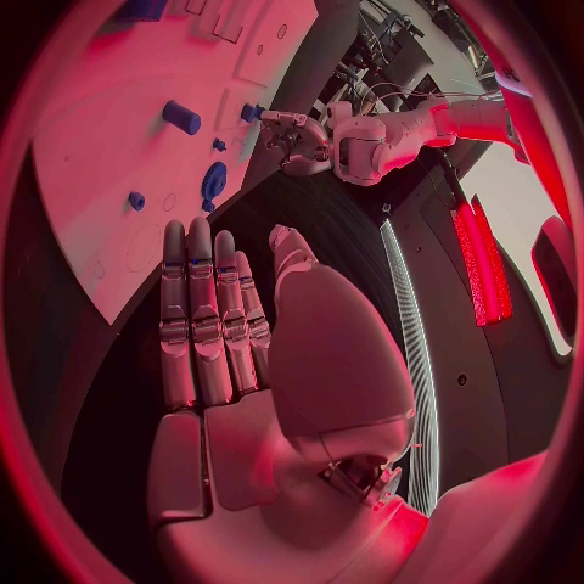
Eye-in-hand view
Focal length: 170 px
What's the range from the camera to the spot at (x=155, y=259)? Depth: 0.21 m.
Which object lies further away from the lens, the spot at (x=181, y=163) or the spot at (x=406, y=174)? I'd go with the spot at (x=406, y=174).
What's the distance from my viewpoint to the spot at (x=343, y=240)? Looks like 1.51 m.
